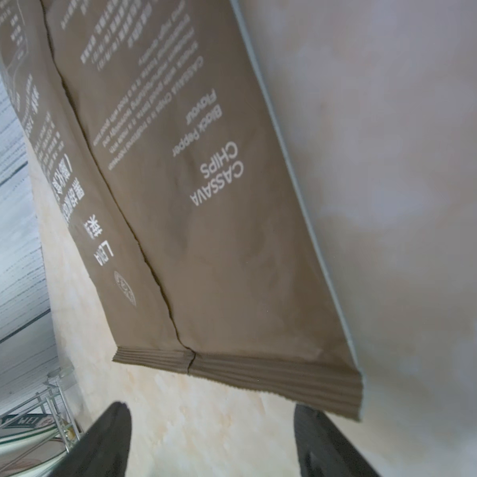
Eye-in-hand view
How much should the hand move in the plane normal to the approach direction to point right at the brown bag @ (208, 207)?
Go 3 millimeters left and 56 millimeters up.
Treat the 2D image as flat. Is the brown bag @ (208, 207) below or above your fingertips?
In the 2D image, the brown bag @ (208, 207) is above the fingertips.
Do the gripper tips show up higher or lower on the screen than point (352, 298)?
In the 2D image, the gripper tips appear lower than point (352, 298).
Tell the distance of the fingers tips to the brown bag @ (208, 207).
Estimated at 68 millimeters.
